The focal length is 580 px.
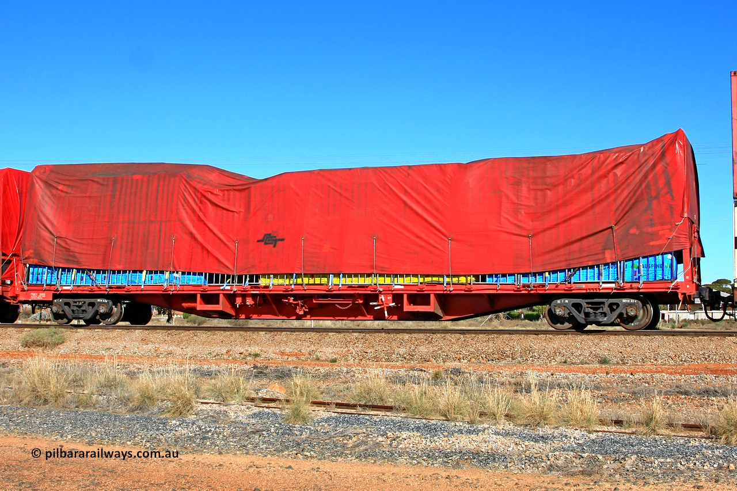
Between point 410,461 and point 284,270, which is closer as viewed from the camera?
point 410,461

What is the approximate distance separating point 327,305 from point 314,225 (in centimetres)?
207

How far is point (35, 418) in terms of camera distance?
737 centimetres

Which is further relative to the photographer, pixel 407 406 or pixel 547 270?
pixel 547 270

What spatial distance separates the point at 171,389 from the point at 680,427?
21.0ft

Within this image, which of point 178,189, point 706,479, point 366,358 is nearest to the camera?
point 706,479

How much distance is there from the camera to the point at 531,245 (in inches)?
528

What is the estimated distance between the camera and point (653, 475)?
17.1 ft

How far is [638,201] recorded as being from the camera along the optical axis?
500 inches

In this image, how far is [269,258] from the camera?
14.8m

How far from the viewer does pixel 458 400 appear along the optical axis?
7570 millimetres

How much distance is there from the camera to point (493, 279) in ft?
44.9

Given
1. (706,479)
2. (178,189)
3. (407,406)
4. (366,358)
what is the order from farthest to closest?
(178,189) → (366,358) → (407,406) → (706,479)

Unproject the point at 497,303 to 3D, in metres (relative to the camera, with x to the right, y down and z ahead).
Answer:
(3.07, 1.38, 13.90)

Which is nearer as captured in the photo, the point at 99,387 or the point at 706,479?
the point at 706,479

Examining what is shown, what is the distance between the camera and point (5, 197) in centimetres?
1634

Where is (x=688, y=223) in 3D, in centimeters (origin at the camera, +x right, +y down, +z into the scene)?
(670, -46, 1225)

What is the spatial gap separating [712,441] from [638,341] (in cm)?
604

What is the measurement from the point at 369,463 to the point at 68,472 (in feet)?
8.87

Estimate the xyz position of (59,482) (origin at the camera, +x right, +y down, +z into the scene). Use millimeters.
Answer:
(-2567, 1967, 4848)

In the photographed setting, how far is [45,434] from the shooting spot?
663 centimetres

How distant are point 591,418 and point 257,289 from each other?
9.65 metres

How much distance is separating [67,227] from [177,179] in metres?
3.54
